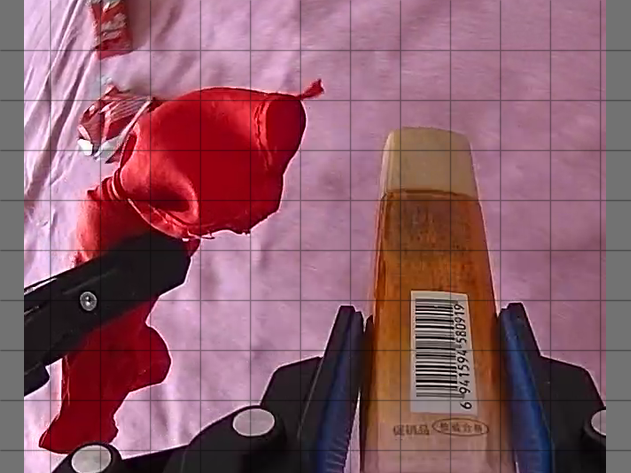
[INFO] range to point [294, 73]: 12.5 inches.
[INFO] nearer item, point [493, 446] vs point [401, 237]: Point [493, 446].
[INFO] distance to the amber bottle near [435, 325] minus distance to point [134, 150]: -1.5 inches.
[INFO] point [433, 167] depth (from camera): 5.9 inches.
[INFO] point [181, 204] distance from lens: 5.6 inches.
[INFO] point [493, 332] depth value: 4.4 inches.
